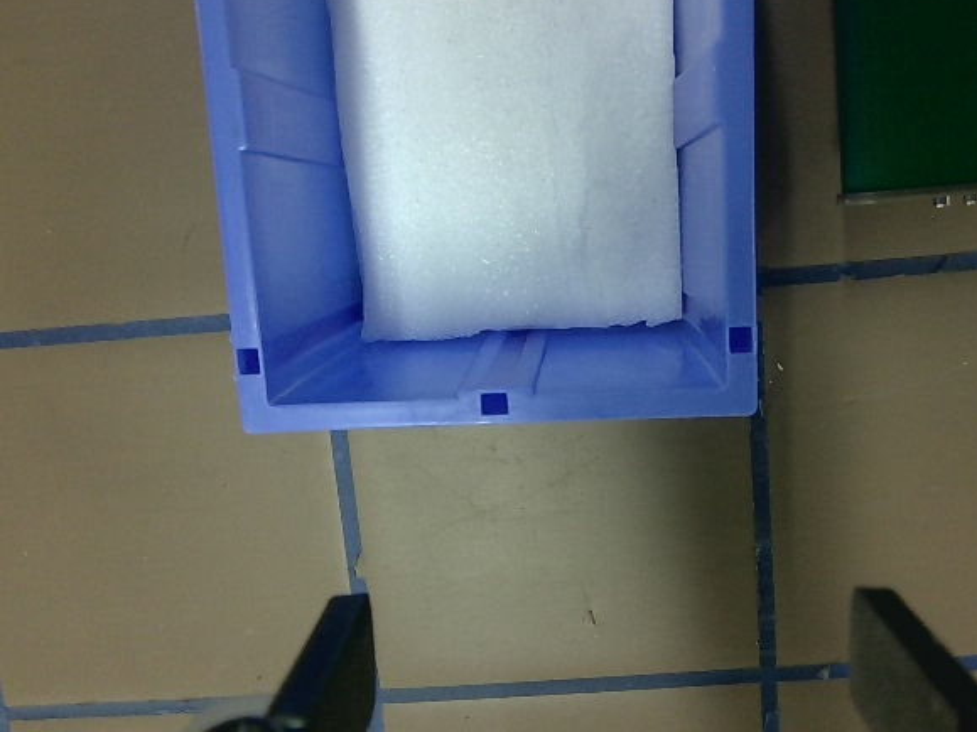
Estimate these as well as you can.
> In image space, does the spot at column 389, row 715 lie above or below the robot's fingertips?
below
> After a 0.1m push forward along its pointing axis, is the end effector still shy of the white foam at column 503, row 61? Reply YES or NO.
YES
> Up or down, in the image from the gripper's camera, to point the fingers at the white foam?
up
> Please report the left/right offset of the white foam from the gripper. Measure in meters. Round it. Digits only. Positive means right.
-0.03
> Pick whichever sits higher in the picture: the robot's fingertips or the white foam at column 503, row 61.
the white foam at column 503, row 61
